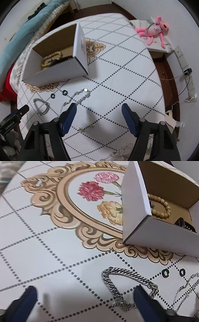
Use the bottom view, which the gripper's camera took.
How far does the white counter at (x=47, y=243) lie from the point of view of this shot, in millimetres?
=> 148 mm
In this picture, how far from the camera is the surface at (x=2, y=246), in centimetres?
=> 13.4 cm
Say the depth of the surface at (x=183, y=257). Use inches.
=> 7.0 in
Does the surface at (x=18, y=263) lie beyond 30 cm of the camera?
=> No
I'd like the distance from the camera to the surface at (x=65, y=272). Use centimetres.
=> 13.9 cm
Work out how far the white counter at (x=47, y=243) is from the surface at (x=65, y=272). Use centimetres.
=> 4.3 cm
